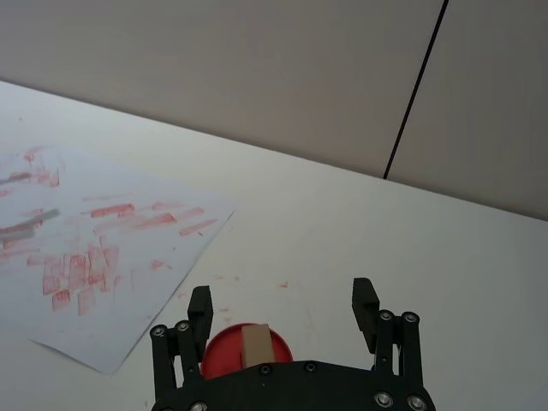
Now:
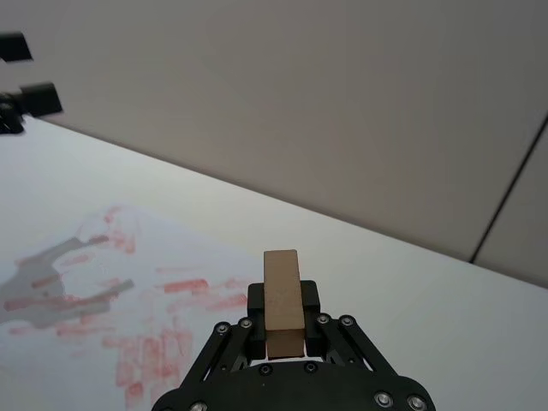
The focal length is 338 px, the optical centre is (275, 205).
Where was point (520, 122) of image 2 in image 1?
[414, 39]
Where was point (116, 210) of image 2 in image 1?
[37, 149]
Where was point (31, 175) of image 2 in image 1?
out of view
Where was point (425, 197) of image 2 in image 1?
[340, 120]
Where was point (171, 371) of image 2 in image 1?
[98, 279]
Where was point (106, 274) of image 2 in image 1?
[29, 205]
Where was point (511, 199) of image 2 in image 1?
[413, 114]
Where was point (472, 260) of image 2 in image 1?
[385, 176]
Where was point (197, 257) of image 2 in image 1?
[123, 186]
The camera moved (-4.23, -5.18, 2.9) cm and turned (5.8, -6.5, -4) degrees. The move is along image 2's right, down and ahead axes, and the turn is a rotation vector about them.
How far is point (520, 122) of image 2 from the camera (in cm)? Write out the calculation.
Match in image 1: (414, 39)
Lens distortion: small
With the camera's turn undone = (414, 39) rotated by (-5.8, 6.5, 4) degrees = (464, 83)
Shift in x = 464 - 520 = -56 px
Pixels from centre = 464 - 275 = 189 px
Depth = (focal length * move right - pixels from centre * move ahead) / shift = (338 * (-4.23) - 189 * 2.9) / (-56) = (-1429.74 - 548.1) / (-56) = -1977.84 / (-56) = 35.3 cm
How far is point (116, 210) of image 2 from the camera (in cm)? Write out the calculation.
Match in image 1: (37, 149)
Lens distortion: small
With the camera's turn undone = (37, 149) rotated by (-5.8, 6.5, 4) degrees = (96, 172)
Shift in y = 172 - 210 = -38 px
Pixels from centre = 172 - 205 = -33 px
Depth = (focal length * move down - pixels from centre * move ahead) / shift = (338 * (-5.18) - (-33) * 2.9) / (-38) = (-1750.84 - (-95.7)) / (-38) = -1655.14 / (-38) = 43.6 cm
